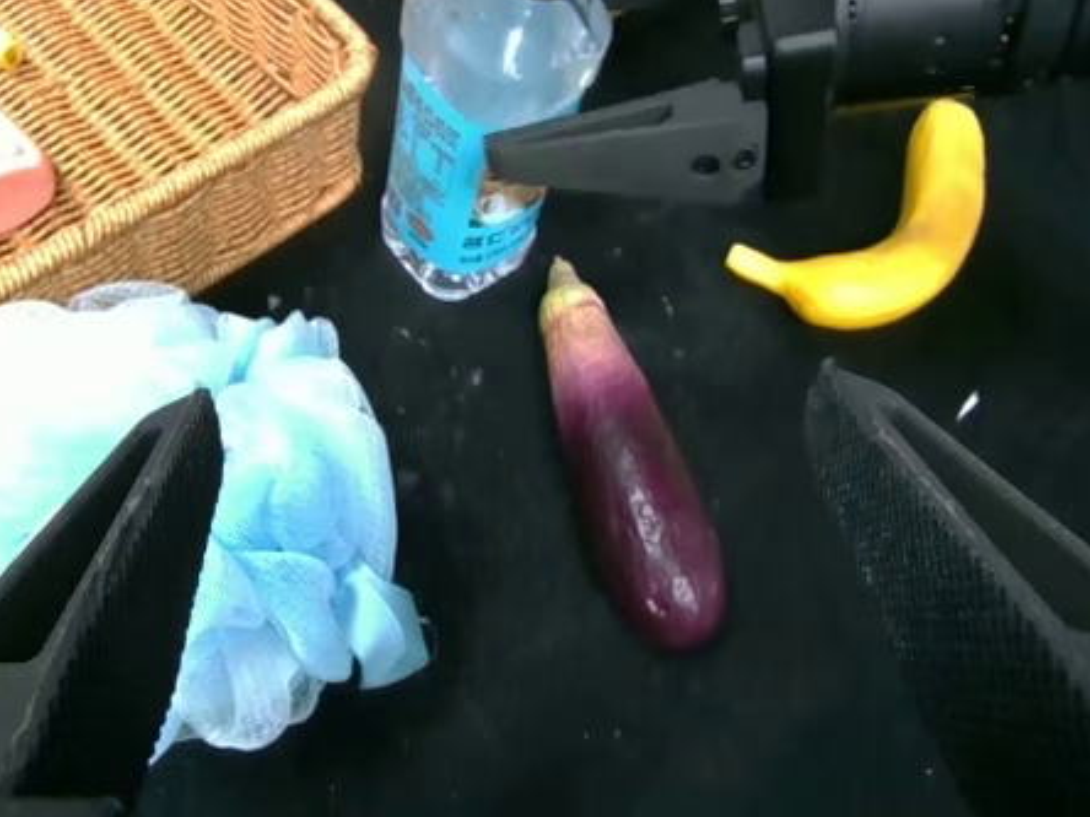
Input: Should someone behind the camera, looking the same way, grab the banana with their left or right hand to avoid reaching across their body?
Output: right
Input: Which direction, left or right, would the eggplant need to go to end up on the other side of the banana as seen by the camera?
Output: right
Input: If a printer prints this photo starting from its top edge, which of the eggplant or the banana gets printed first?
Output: the banana
